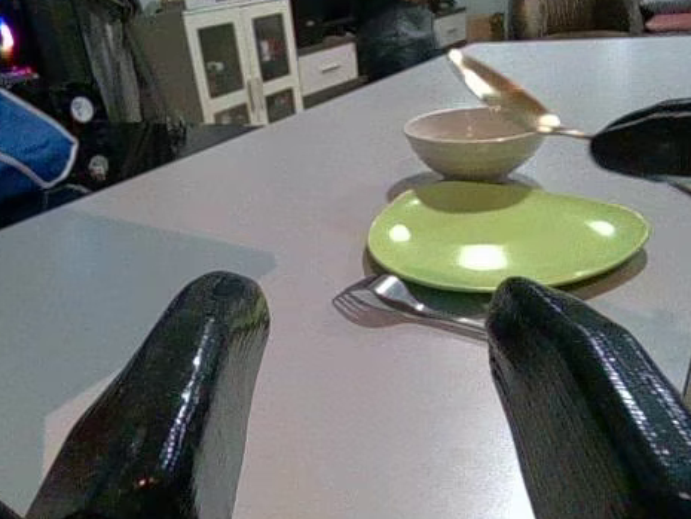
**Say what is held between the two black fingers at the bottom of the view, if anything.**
Nothing, the fingers are open.

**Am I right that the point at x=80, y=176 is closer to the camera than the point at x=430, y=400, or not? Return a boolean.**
False

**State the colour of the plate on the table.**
The plate is light green.

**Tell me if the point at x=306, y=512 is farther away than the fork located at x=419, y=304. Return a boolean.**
False

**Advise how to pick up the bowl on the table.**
Grip the rim gently and keep it level.

